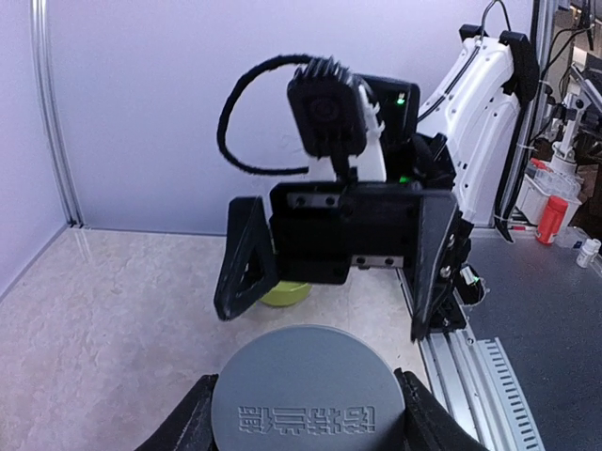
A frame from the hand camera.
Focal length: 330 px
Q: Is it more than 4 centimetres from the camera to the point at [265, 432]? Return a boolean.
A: True
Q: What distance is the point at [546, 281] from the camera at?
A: 52.4 centimetres.
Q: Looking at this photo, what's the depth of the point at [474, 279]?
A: 52.7 centimetres.
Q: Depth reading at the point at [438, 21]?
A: 48.6 centimetres.
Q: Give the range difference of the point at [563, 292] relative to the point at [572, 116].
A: -10.4 centimetres.
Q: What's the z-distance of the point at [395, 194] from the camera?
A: 18.6 centimetres.
